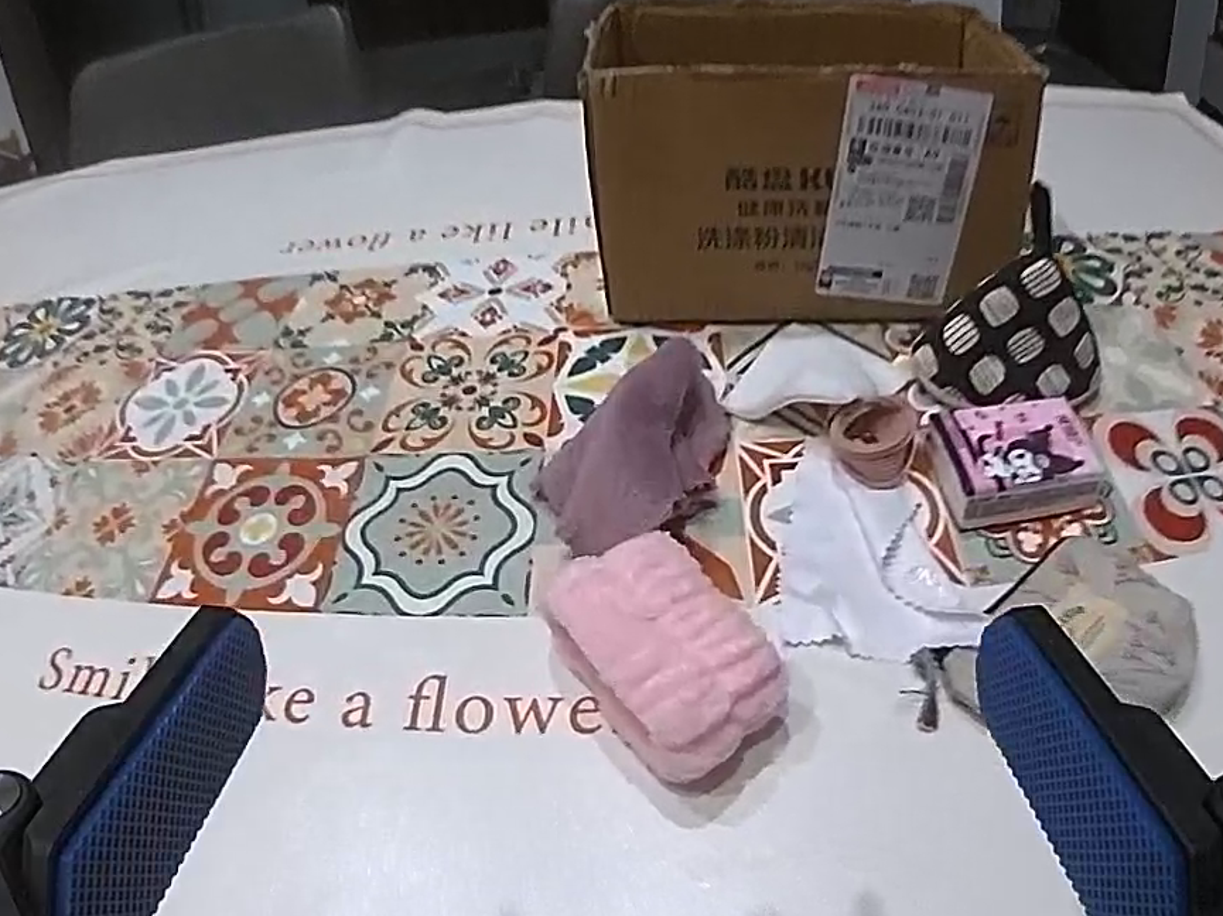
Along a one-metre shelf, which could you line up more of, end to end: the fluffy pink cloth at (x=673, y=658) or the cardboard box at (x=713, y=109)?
the fluffy pink cloth
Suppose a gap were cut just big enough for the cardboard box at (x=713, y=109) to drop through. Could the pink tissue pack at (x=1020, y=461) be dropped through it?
yes
